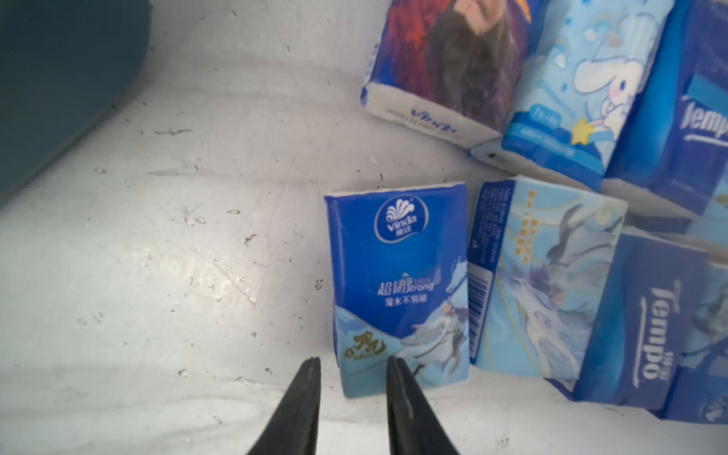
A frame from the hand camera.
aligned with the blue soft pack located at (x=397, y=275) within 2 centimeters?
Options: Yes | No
No

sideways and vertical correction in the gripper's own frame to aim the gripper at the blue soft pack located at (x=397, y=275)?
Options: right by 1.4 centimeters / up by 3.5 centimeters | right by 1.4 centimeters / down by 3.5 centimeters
right by 1.4 centimeters / up by 3.5 centimeters

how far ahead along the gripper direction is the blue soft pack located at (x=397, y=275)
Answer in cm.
1.0 centimeters

